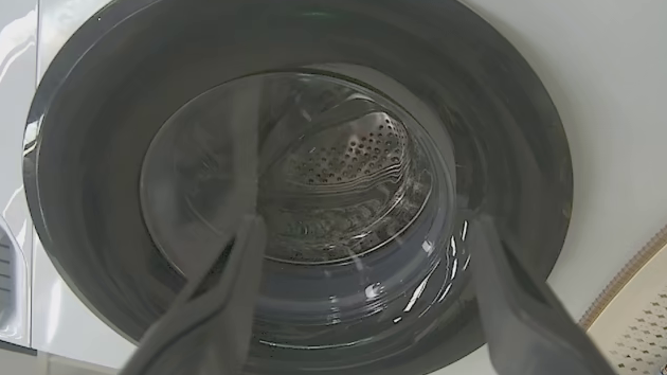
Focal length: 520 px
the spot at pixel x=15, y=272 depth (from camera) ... 0.560 metres
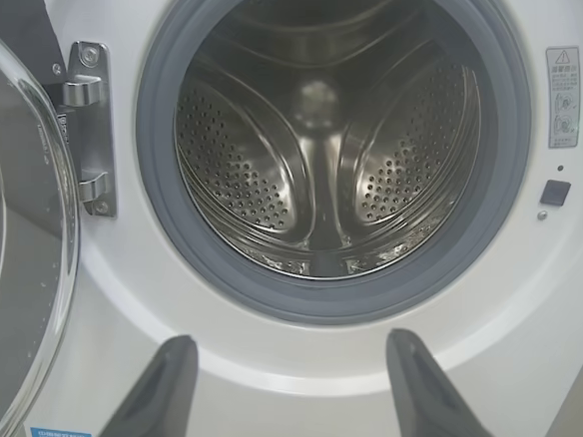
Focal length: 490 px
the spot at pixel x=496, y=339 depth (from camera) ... 0.480 metres
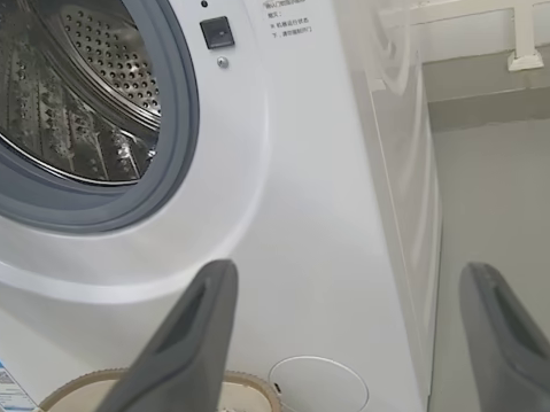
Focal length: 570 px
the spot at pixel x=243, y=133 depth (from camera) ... 0.482 metres
